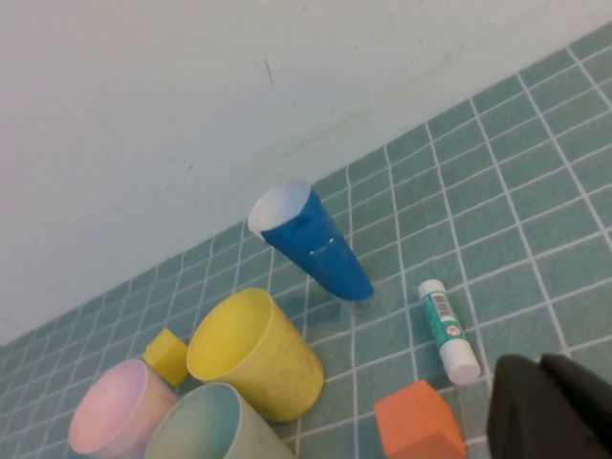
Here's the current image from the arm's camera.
point column 498, row 439 or point column 204, row 311 nearer to camera Answer: Point column 498, row 439 sits closer.
point column 230, row 261 or point column 260, row 216 nearer to camera Answer: Point column 260, row 216 sits closer.
point column 39, row 445 or point column 524, row 112 nearer to camera Answer: Point column 524, row 112 sits closer.
Under 26 centimetres from the camera, point column 300, row 80? Answer: No.
